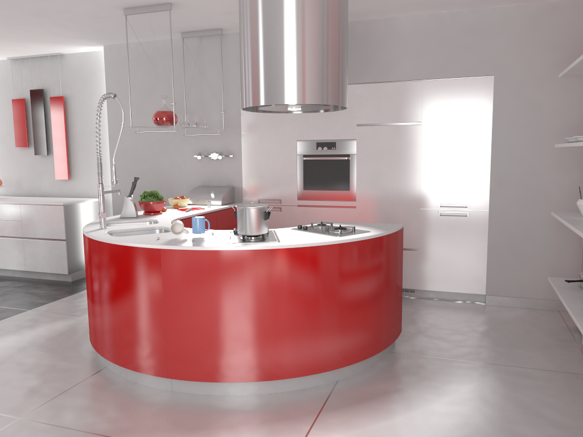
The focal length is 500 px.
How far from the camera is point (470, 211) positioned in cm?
455

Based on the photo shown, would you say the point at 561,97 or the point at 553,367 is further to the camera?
the point at 561,97

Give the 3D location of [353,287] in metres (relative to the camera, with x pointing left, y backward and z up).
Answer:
(-0.38, -3.04, -0.41)

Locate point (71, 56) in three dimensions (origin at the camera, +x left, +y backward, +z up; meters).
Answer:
(2.62, -6.01, 1.93)

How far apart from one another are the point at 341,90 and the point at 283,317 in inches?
52.6

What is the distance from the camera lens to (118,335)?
3.08 metres

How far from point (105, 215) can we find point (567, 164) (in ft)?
12.2

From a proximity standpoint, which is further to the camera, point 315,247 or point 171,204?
point 171,204

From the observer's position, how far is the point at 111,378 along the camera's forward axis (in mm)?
3162

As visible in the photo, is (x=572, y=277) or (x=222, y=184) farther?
(x=222, y=184)

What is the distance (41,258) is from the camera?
565 centimetres

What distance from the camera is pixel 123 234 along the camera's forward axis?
11.4 feet

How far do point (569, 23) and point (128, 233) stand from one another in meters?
3.85

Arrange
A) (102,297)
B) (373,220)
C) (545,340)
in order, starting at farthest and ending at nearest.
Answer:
(373,220), (545,340), (102,297)

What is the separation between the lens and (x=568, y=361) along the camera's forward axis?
11.0 ft

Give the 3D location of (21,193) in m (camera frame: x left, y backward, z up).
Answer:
(3.48, -6.52, 0.33)

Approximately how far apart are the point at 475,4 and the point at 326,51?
7.07 feet

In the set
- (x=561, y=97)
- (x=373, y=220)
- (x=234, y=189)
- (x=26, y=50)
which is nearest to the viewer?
(x=561, y=97)

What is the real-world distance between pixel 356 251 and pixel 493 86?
2326 millimetres

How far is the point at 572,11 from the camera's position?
13.5 feet

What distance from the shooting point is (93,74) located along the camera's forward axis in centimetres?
594

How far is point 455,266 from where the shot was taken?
4.66m

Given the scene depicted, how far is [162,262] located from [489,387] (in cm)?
205
